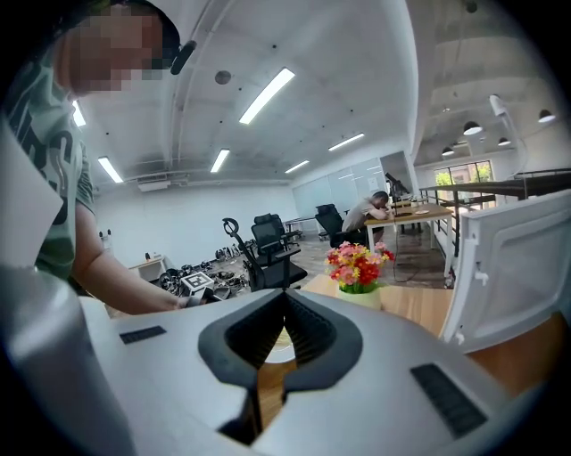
sensor-to-surface at (347, 264) distance (m): 0.28
point-to-point distance the surface at (233, 241)–the surface at (347, 264) (m): 5.37
nearer item, the surface at (212, 151) vs the surface at (253, 158): surface at (212, 151)
the surface at (363, 221) distance to camera (m): 1.65
the surface at (286, 145) depth (from camera) (m): 4.72
the surface at (233, 241) depth (m): 5.14
the surface at (403, 278) distance from viewpoint (m): 1.27
